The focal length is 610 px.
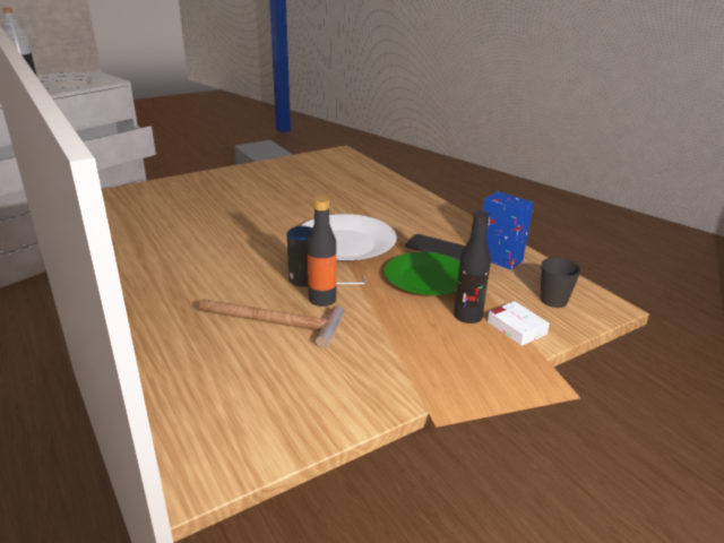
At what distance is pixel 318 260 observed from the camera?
1227 millimetres

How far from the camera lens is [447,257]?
1.447 metres

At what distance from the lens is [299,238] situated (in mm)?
1287

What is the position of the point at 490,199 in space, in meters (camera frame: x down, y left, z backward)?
(-0.165, -0.295, -1.404)

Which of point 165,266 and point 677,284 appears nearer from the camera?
point 165,266

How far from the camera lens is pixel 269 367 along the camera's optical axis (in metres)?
1.107

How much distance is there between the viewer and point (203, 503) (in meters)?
0.847

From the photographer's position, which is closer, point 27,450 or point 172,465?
point 172,465

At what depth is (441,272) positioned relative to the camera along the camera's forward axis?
1.411 metres

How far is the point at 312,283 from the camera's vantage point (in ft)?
4.137

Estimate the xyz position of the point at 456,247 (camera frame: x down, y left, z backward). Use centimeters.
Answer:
(-6.0, -23.4, -151.1)

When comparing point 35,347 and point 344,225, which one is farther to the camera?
point 35,347

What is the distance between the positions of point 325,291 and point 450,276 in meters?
0.309

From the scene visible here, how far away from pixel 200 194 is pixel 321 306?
699 mm

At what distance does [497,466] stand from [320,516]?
520 mm

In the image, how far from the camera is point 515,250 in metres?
1.413

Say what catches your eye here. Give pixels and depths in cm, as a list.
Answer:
- plate (423, 273): 140.5 cm
- can (298, 255): 130.4 cm
- bottle (321, 257): 122.3 cm
- hammer (281, 318): 120.6 cm

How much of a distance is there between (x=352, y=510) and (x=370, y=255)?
677mm
